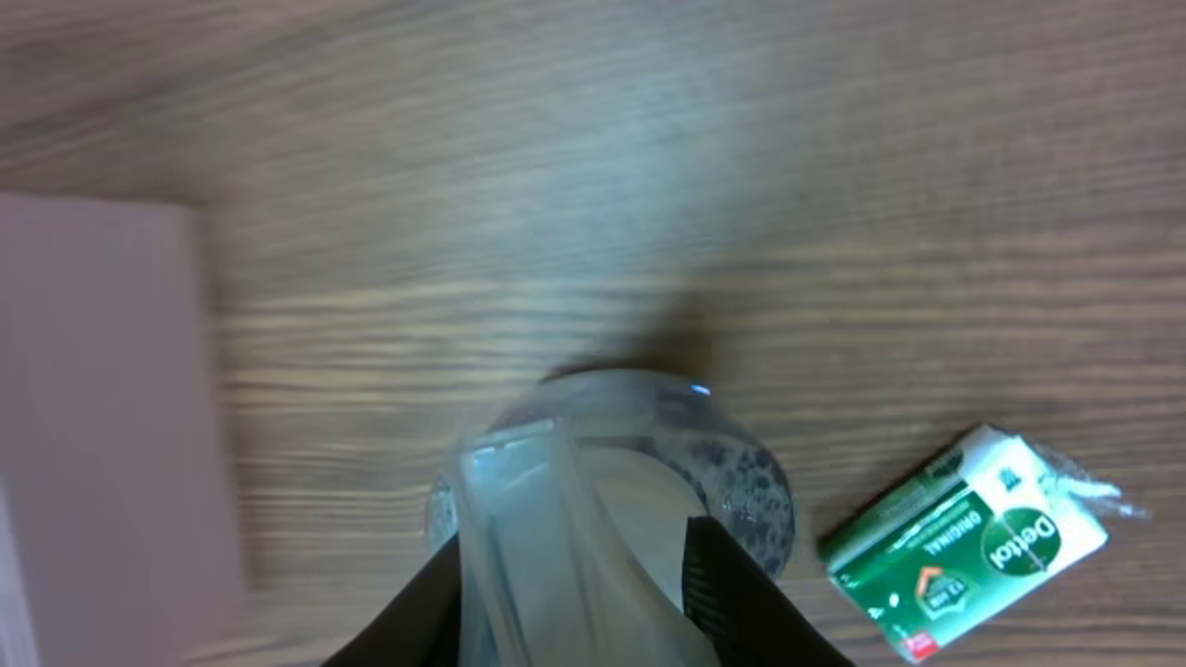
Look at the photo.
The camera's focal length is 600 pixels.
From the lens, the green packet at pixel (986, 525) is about 22 centimeters away.
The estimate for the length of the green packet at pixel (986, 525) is 9 centimeters.
